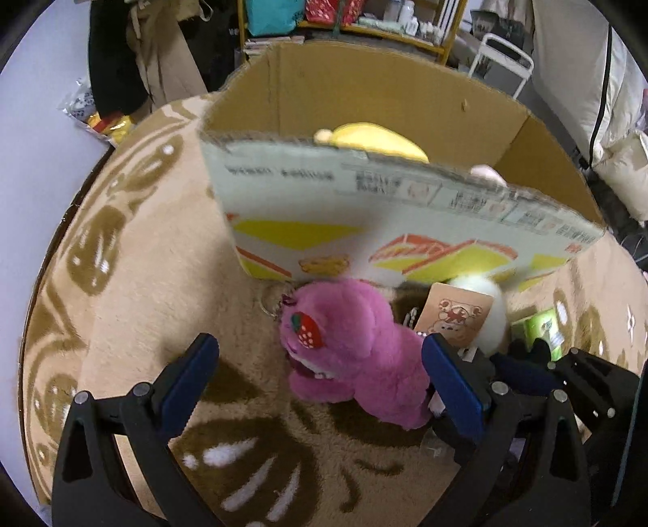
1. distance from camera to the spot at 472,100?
0.155 m
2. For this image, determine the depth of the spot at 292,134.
0.209 m
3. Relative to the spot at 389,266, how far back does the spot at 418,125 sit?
0.052 m
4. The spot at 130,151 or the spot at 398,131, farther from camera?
the spot at 130,151
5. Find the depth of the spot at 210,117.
0.070 m
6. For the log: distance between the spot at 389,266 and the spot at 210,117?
0.115 m
